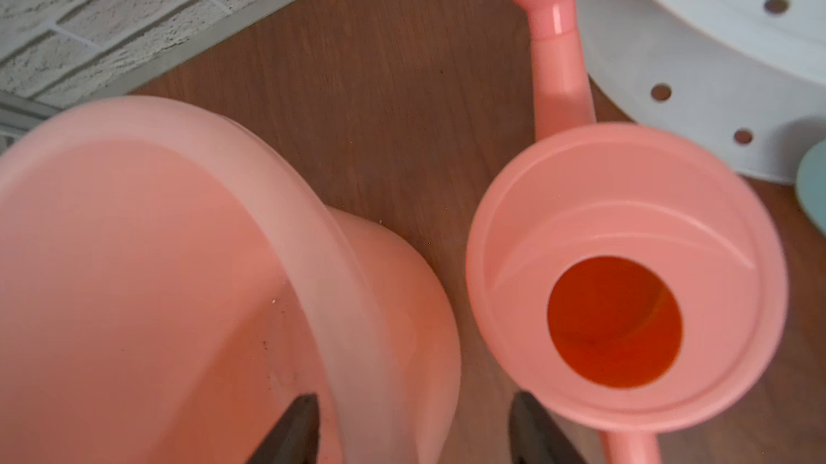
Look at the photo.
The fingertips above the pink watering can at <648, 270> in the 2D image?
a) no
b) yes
a
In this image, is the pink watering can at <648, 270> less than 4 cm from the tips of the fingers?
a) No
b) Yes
a
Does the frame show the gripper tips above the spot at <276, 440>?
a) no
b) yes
b
